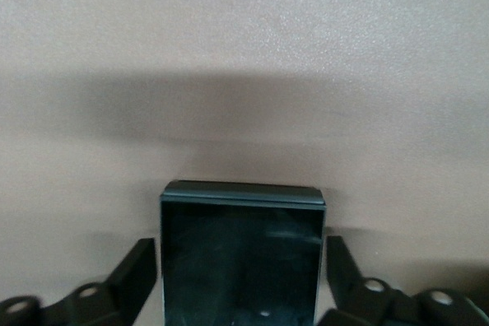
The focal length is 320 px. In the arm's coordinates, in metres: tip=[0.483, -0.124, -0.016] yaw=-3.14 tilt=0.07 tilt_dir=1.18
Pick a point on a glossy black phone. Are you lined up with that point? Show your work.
Glossy black phone: pixel (239, 256)
Spot straight below the gripper: (241, 245)
Gap right in the picture ≈ 0.001 m
Gap up in the picture ≈ 0.012 m, after correcting for the viewing angle (in raw pixels, the point is below the landing spot)
Picture right, in the arm's axes = (cos(yaw), sin(yaw)) = (cos(-3.14), sin(-3.14)) = (-1.000, -0.002)
Picture up, in the arm's axes = (-sin(yaw), cos(yaw)) = (0.002, -1.000)
Move = gap right * picture right + gap up * picture up = 0.001 * (-1.000, -0.002) + 0.012 * (0.002, -1.000) = (-0.001, -0.012) m
Goal = tip + move = (0.483, -0.124) + (-0.001, -0.012) = (0.482, -0.136) m
Distance to move = sqrt((-0.001)^2 + (-0.012)^2) = 0.012 m
Lined up (within 0.02 m)? 0.012 < 0.02, so yes
